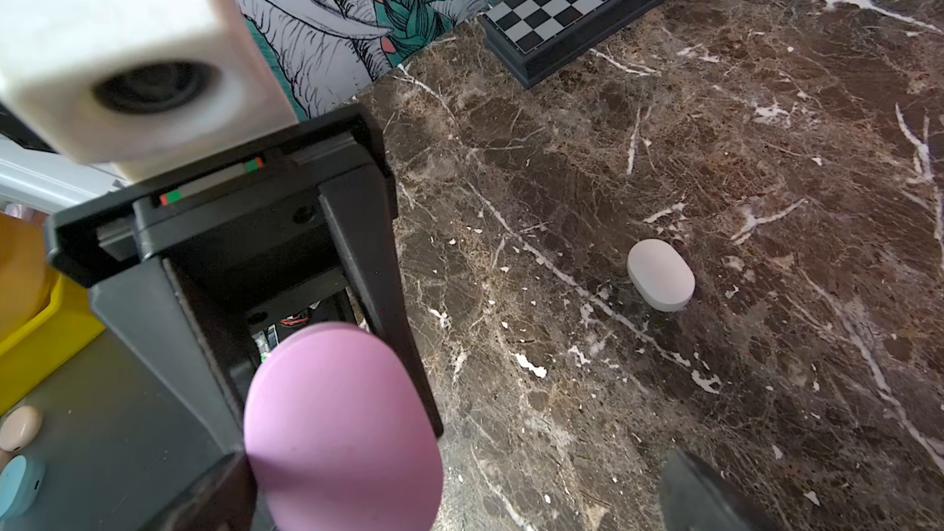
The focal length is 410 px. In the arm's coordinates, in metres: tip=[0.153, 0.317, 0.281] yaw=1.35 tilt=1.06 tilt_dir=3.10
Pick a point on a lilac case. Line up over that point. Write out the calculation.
Lilac case: at (344, 464)
Spot straight below the gripper: (557, 507)
Offset right in the image ≈ -0.024 m
Offset up in the image ≈ 0.003 m
Image right, in the arm's axes = (cos(yaw), sin(yaw)) = (cos(1.35), sin(1.35)) = (0.219, 0.976)
Image up, in the arm's axes = (-sin(yaw), cos(yaw)) = (-0.976, 0.219)
Move = offset right · image right + offset up · image up = -0.024 · (0.219, 0.976) + 0.003 · (-0.976, 0.219) = (-0.008, -0.023) m
Target = tip + move = (0.153, 0.317) + (-0.008, -0.023) = (0.145, 0.294) m
Distance to move = √((-0.008)² + (-0.023)²) = 0.024 m
Lined up before the move (within 0.02 m)? 0.024 ≥ 0.02, so no
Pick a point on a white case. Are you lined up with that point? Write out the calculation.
White case: at (660, 275)
Spot straight below the gripper: (557, 507)
Offset right in the image ≈ 0.108 m
Offset up in the image ≈ 0.153 m
Image right, in the arm's axes = (cos(yaw), sin(yaw)) = (cos(1.35), sin(1.35)) = (0.219, 0.976)
Image up, in the arm's axes = (-sin(yaw), cos(yaw)) = (-0.976, 0.219)
Move = offset right · image right + offset up · image up = 0.108 · (0.219, 0.976) + 0.153 · (-0.976, 0.219) = (-0.126, 0.139) m
Target = tip + move = (0.153, 0.317) + (-0.126, 0.139) = (0.027, 0.456) m
Distance to move = √((-0.126)² + 0.139²) = 0.188 m
Lined up (within 0.02 m)? 0.188 ≥ 0.02, so no
